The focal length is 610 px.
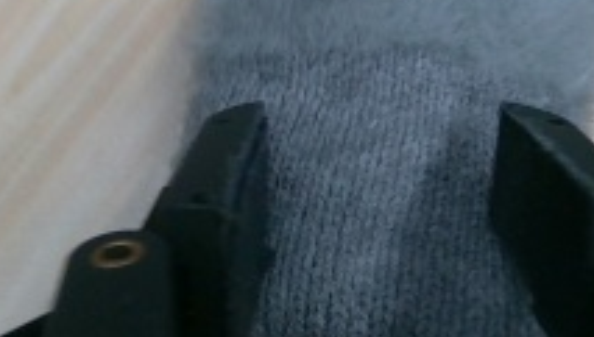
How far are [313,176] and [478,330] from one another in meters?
0.036

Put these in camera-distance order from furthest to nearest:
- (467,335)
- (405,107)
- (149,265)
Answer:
(405,107) > (467,335) > (149,265)

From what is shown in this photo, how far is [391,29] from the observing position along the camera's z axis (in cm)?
12.5

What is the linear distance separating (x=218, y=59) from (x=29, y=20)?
0.053 m

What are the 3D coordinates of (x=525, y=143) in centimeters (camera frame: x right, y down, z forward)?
(3.3, -0.4, 8.7)

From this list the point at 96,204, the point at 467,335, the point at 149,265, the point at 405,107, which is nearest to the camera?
the point at 149,265

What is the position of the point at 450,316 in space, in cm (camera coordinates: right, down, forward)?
(2.3, 2.2, 9.3)

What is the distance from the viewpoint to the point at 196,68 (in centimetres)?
13.6

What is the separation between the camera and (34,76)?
0.143 metres

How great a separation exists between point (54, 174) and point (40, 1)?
4.6 centimetres

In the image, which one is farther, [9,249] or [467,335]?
[9,249]

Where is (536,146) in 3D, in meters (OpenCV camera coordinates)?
(0.034, -0.003, 0.084)

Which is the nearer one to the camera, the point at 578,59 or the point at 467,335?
the point at 467,335

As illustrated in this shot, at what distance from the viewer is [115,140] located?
13.8 cm

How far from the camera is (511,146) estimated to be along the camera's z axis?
0.299 ft

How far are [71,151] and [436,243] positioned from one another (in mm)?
84

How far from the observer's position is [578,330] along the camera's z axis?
7.4 centimetres

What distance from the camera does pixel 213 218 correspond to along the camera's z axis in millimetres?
73

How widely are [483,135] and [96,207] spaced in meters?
0.082

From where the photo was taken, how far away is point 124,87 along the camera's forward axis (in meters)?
0.142

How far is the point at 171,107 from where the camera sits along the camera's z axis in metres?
0.138

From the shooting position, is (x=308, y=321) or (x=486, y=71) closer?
(x=308, y=321)
